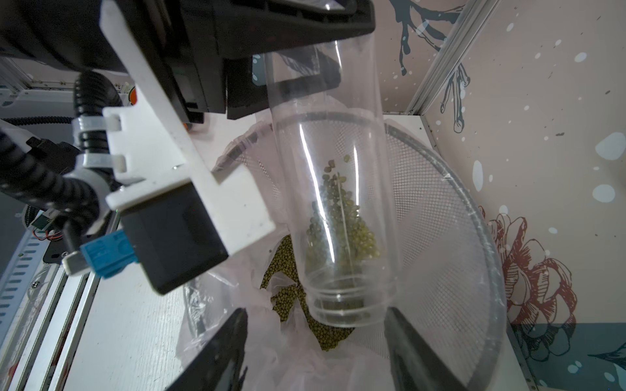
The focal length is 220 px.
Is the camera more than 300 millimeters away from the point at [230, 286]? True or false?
false
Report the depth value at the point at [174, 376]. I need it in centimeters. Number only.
32.1
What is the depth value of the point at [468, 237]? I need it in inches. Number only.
7.5
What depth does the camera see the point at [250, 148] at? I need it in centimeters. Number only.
19.1
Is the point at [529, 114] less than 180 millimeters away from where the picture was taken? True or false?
false
